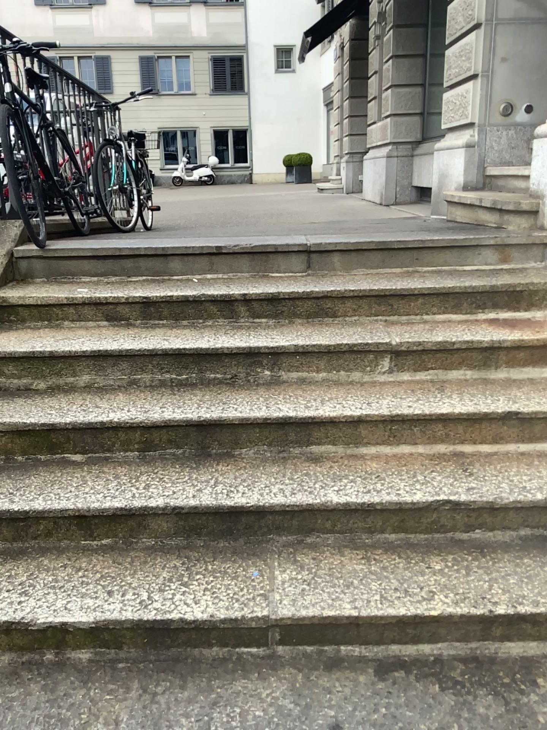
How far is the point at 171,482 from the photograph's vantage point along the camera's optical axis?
2182 mm

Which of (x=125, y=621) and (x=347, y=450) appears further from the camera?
(x=347, y=450)

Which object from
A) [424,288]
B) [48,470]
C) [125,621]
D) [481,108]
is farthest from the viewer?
[481,108]

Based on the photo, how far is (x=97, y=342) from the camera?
268cm

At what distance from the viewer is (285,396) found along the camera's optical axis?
2.43 metres

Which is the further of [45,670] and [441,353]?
[441,353]

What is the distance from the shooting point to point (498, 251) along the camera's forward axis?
3102 mm

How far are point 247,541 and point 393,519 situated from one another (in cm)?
51

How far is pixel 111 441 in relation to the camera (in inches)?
94.0

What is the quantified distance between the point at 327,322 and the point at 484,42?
2772 millimetres

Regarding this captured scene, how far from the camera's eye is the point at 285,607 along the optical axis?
179 cm

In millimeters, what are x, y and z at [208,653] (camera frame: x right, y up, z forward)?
(-193, -889, 1818)

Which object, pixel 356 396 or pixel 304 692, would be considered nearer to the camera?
pixel 304 692

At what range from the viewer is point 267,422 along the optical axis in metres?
2.38

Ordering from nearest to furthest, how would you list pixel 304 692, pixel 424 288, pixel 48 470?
pixel 304 692 → pixel 48 470 → pixel 424 288

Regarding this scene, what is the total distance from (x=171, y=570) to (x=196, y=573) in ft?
0.28

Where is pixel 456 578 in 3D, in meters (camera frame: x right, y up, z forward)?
(0.57, -0.68, 1.87)

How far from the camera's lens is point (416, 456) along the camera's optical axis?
7.38 feet

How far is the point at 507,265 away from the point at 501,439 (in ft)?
3.52

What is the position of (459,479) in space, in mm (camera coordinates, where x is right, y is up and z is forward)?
(654, -428, 2123)

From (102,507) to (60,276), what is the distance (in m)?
1.49

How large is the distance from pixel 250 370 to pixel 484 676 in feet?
4.67

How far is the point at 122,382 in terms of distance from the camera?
256 centimetres
